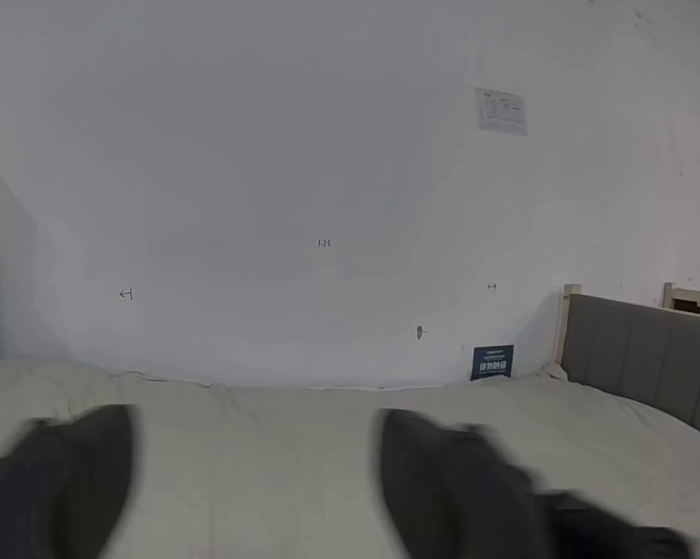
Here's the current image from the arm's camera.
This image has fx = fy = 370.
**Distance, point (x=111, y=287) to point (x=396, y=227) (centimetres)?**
The distance is about 96.8 cm.

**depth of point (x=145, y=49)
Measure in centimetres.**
It's about 98.1 cm away.

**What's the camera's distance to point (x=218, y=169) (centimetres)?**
It's roughly 108.3 cm from the lens.

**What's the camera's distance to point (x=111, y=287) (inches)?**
About 41.2 in from the camera.

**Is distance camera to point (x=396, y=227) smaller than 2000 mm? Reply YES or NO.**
YES

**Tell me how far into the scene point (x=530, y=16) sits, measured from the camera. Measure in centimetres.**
Approximately 126.8 cm.

